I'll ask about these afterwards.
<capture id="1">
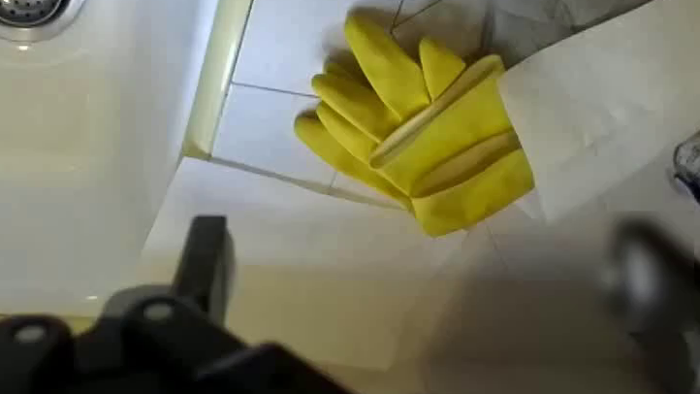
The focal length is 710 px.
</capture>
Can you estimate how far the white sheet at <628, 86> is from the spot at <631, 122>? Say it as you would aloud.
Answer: Three centimetres.
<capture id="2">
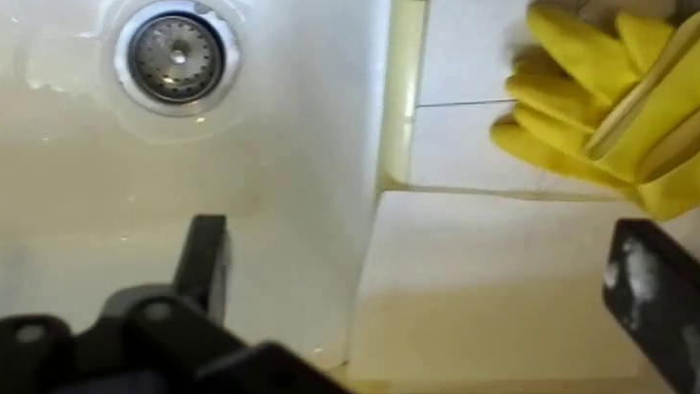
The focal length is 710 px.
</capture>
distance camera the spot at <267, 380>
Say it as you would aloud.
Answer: Nine centimetres.
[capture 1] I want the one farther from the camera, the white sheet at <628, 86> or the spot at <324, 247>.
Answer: The spot at <324, 247>.
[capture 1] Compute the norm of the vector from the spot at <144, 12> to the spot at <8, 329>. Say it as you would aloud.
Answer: Fifty-six centimetres.
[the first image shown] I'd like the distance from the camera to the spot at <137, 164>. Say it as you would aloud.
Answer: Sixty-four centimetres.
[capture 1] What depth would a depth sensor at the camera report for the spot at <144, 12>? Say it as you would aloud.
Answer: Sixty-two centimetres.
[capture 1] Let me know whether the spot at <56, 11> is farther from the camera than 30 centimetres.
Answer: Yes.
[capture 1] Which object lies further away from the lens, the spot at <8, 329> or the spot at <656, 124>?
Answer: The spot at <656, 124>.
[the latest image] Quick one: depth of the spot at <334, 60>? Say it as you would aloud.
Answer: Fifty-seven centimetres.
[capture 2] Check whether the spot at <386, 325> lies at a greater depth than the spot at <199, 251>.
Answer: Yes.
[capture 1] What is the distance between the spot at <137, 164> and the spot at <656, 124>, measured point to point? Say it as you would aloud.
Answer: Forty-four centimetres.
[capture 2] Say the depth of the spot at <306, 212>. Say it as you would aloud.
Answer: Sixty-nine centimetres.
